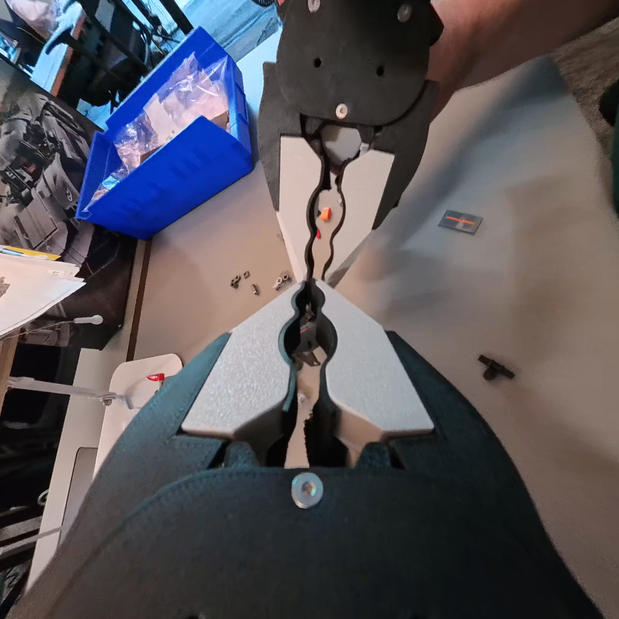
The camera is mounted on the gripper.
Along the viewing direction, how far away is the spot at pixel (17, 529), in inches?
approx. 56.6 in
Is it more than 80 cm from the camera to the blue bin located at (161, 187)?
no
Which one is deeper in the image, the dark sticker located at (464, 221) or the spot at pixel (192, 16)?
the spot at pixel (192, 16)
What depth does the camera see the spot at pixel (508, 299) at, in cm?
approx. 20.5 cm
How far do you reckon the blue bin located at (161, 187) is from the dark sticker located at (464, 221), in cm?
approx. 40.7 cm
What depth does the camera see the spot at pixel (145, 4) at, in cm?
approx. 263.0 cm
